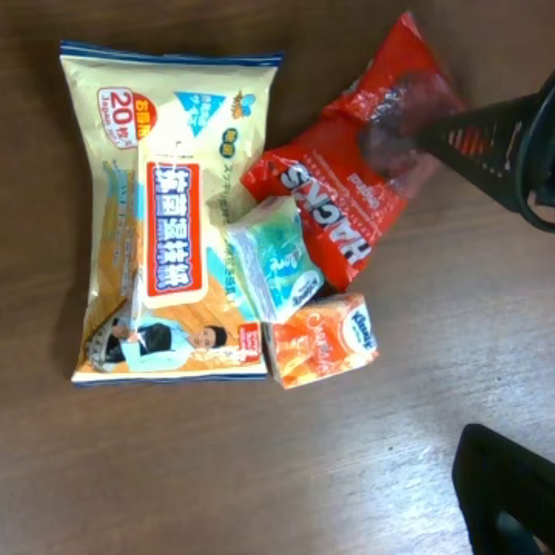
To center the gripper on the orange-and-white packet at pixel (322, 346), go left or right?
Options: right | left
right
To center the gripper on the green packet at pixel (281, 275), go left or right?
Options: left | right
right
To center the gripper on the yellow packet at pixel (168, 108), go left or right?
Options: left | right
left
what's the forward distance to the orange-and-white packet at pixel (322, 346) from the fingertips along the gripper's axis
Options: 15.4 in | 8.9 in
8.9 in
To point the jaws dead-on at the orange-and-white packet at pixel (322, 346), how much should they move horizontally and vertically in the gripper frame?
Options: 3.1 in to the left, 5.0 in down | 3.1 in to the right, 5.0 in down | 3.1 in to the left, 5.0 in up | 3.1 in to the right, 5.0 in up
3.1 in to the right, 5.0 in down
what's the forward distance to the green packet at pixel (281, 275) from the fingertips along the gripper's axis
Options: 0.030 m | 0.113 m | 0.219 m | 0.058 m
0.219 m
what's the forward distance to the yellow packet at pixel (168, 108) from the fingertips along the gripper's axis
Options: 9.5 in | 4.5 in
9.5 in
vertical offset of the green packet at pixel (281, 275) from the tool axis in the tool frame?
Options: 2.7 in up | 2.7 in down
2.7 in down
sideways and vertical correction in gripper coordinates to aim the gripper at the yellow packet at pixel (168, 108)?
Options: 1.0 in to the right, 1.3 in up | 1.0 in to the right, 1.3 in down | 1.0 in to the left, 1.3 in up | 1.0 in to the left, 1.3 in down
1.0 in to the left, 1.3 in up
